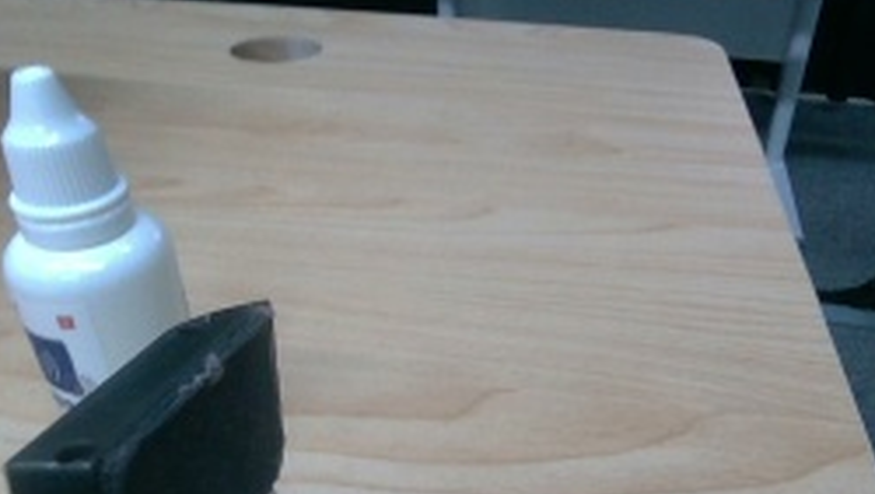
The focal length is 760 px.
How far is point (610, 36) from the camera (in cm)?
45.6
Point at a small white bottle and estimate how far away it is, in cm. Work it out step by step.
Pixel: (96, 285)
Opposite edges: (5, 254), (131, 201)
Size in the image = √((131 - 5)² + (254 - 201)²) = 137 px
Real size ≈ 2.6 cm
Depth = focal length · real size / size in the image = 760 · 2.6 / 137 = 14.4 cm
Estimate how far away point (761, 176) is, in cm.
30.4
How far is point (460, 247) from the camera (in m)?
0.249
